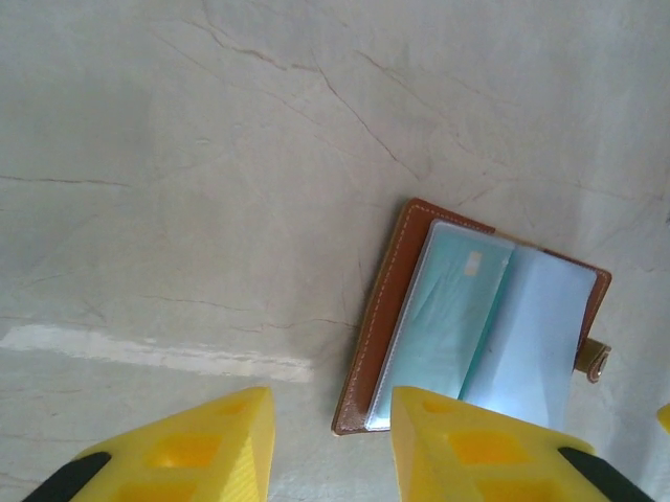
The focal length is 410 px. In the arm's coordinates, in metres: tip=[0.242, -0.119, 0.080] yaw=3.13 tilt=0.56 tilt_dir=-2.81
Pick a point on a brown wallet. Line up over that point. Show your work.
Brown wallet: at (417, 214)
Spot straight below the gripper: (239, 309)
Gap right in the picture ≈ 0.072 m
Gap up in the picture ≈ 0.029 m
Picture right, in the arm's axes = (cos(yaw), sin(yaw)) = (cos(3.13), sin(3.13)) = (-1.000, 0.012)
Picture up, in the arm's axes = (-sin(yaw), cos(yaw)) = (-0.012, -1.000)
Move = gap right × picture right + gap up × picture up = 0.072 × (-1.000, 0.012) + 0.029 × (-0.012, -1.000) = (-0.072, -0.028) m
Goal = tip + move = (0.242, -0.119) + (-0.072, -0.028) = (0.170, -0.147) m
Length of the move = √((-0.072)² + (-0.028)²) = 0.077 m
Already lined up (within 0.02 m)? 0.077 ≥ 0.02, so no
